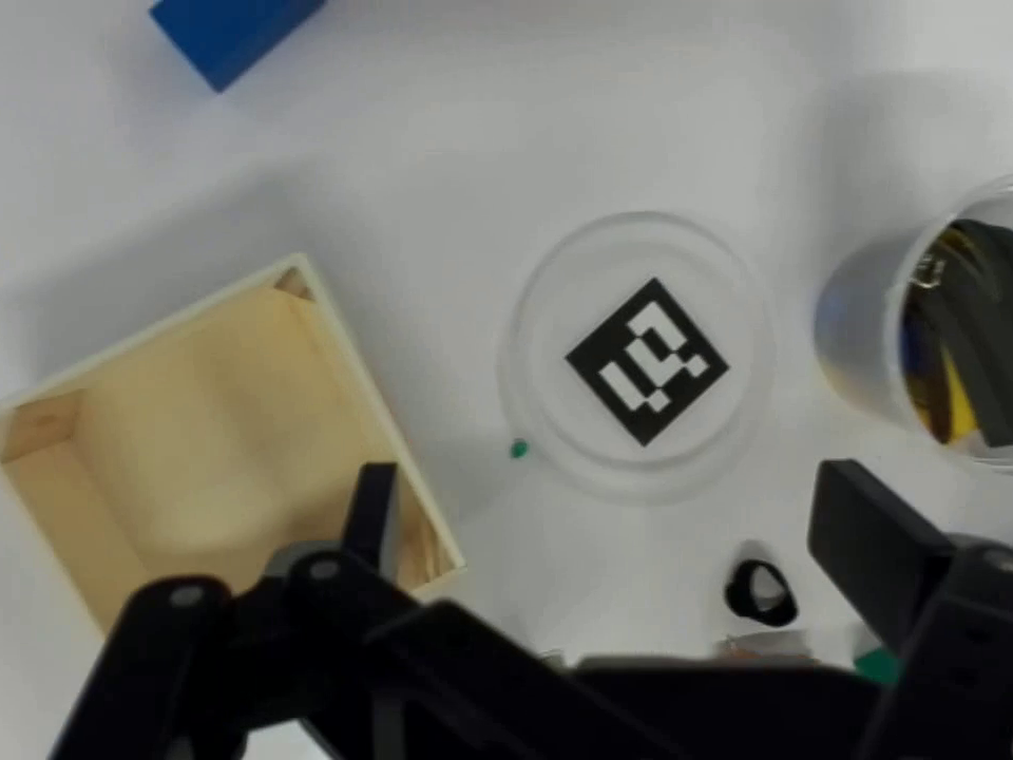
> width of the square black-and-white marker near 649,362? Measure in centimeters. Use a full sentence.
Edge to edge, the square black-and-white marker near 649,362 spans 5.5 centimetres.
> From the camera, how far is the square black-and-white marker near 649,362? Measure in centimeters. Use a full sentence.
As far as I can tell, the square black-and-white marker near 649,362 is 35.5 centimetres from the camera.
